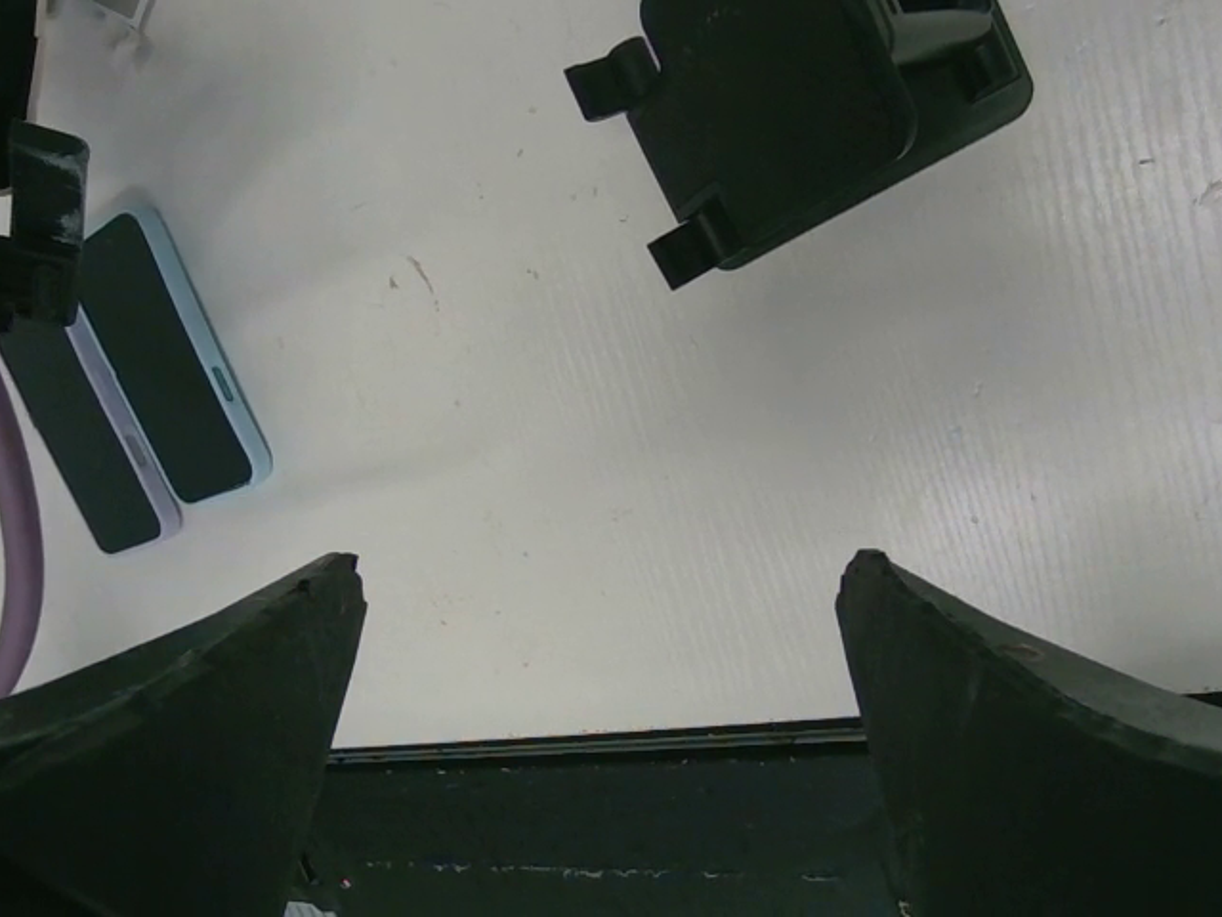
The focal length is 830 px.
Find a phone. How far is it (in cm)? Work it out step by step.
Location: (140, 304)
Edges: (104, 226), (228, 492)
Apparent span = √((228 − 104)² + (492 − 226)²) = 293 px
Physical span ≈ 14.8 cm
Distance = focal length × physical span ÷ apparent span = 830 × 14.8 ÷ 293 = 41.9 cm
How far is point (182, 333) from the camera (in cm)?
41.5
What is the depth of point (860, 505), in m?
0.314
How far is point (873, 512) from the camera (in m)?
0.313
